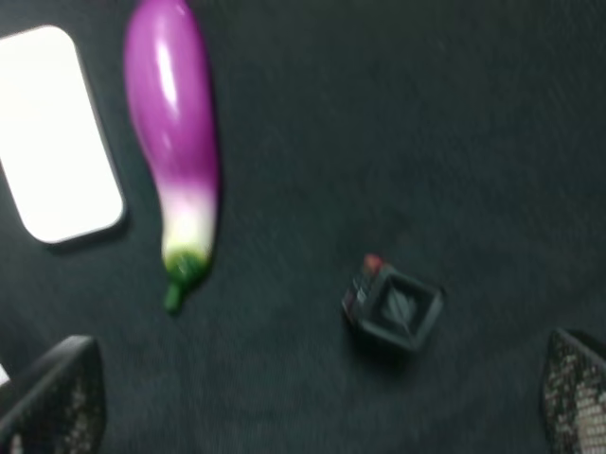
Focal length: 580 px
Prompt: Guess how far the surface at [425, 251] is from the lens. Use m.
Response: 0.379 m

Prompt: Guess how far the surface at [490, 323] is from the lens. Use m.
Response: 0.382 m

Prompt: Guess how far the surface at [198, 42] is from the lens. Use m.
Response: 0.356 m

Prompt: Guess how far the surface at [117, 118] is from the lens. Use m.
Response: 0.370 m

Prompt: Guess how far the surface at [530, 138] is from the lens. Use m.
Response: 0.379 m

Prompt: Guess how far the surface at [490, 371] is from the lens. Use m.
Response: 0.382 m

